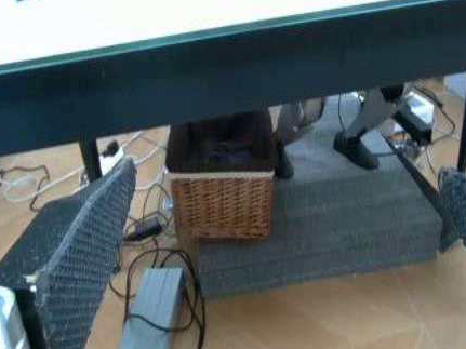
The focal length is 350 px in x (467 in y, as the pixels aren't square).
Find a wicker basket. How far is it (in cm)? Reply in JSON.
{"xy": [220, 205], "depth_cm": 103.5}
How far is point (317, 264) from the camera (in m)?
1.085
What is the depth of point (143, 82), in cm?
20.0
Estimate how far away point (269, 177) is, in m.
1.010
